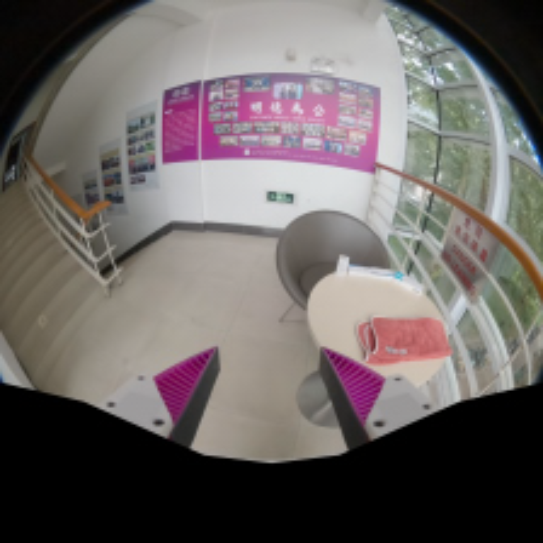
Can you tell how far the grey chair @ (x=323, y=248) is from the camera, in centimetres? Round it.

147

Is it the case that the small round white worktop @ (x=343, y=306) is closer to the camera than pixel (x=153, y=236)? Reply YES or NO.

YES

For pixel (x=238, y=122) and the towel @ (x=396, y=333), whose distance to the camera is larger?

pixel (x=238, y=122)

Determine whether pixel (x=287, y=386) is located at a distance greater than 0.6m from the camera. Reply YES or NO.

YES

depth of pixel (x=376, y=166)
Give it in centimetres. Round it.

198

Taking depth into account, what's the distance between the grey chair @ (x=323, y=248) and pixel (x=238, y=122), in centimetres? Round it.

187

